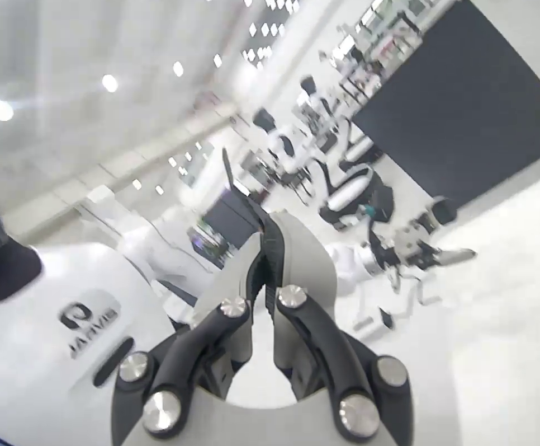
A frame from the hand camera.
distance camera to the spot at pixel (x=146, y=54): 174.1 inches
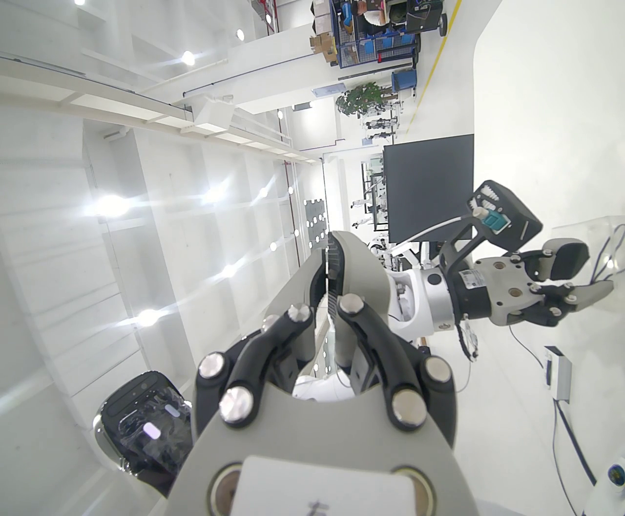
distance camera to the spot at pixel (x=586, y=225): 11.2 inches
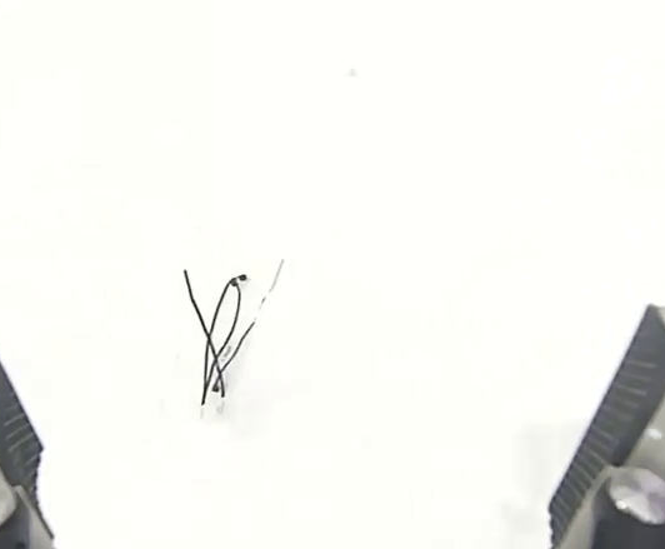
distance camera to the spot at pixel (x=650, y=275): 12.1 inches
